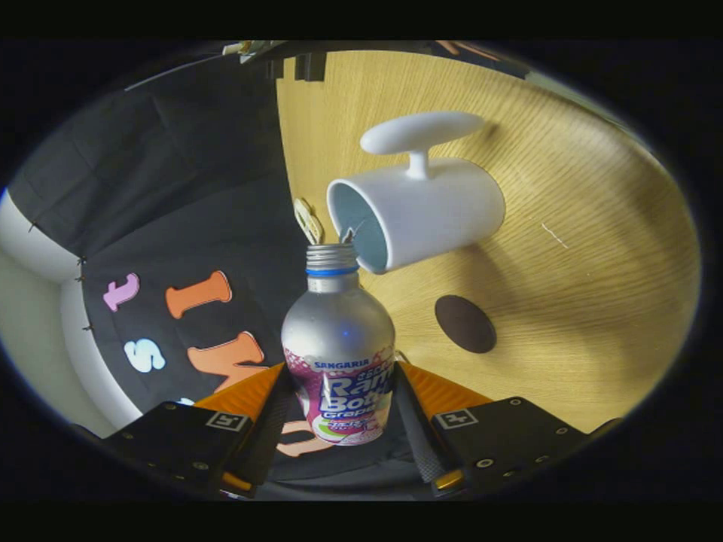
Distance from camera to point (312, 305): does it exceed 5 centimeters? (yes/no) Yes
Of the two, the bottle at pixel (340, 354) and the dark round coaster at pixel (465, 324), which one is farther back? dark round coaster
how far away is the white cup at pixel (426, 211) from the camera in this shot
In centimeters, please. 11.2
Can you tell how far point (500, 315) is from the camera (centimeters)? 18.2
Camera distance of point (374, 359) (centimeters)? 10.8
